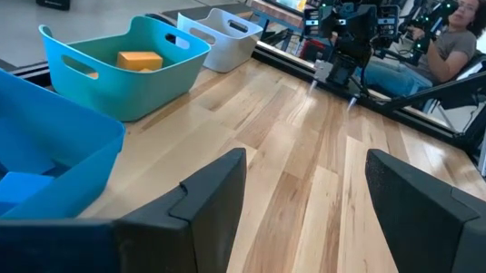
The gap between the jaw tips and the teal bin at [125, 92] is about two hundred ninety-five millimetres.
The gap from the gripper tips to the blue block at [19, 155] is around two hundred eighty-seven millimetres.
